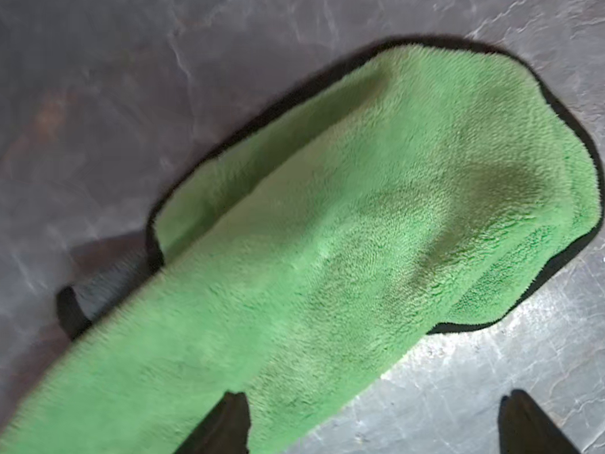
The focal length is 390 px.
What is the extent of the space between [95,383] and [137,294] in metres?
0.038

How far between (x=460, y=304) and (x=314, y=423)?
84 mm

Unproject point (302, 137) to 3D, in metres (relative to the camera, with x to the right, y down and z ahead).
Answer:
(0.001, -0.038, 0.174)

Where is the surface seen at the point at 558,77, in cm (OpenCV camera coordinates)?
(12.7, -6.9, 16.7)

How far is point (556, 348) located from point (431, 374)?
2.71 inches

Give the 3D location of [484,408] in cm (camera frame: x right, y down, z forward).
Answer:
(9.8, 9.0, 20.0)

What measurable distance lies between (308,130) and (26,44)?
0.127 m

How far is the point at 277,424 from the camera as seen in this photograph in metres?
0.185

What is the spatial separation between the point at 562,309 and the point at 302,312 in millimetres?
136

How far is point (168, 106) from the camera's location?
188mm

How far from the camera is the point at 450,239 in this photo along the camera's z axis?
0.525 feet

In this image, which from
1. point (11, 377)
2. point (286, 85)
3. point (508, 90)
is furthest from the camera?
point (11, 377)

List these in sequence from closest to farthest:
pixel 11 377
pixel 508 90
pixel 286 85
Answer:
pixel 508 90 → pixel 286 85 → pixel 11 377

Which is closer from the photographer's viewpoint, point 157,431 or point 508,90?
point 508,90

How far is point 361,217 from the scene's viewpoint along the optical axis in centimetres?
17.2

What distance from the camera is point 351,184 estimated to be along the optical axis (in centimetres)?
16.7

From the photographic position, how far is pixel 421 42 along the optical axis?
17.1cm

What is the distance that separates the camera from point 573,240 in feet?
0.550

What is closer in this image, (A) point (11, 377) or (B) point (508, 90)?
(B) point (508, 90)

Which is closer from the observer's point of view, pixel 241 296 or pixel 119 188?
pixel 241 296

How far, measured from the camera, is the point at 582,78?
6.51 inches

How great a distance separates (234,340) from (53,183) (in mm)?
107

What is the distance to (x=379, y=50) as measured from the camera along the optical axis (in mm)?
173
